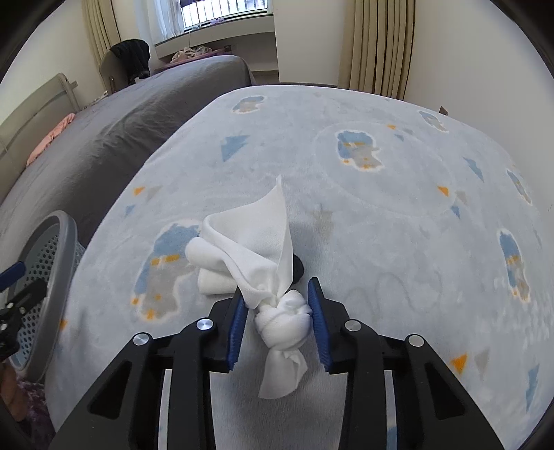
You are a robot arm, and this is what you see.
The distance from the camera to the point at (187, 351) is 6.1 cm.
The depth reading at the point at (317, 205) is 17.2 cm.
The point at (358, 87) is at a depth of 126.9 cm.
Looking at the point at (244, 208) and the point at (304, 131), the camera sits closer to the point at (244, 208).
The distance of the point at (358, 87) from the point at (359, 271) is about 173.4 cm.
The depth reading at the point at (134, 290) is 13.7 cm.
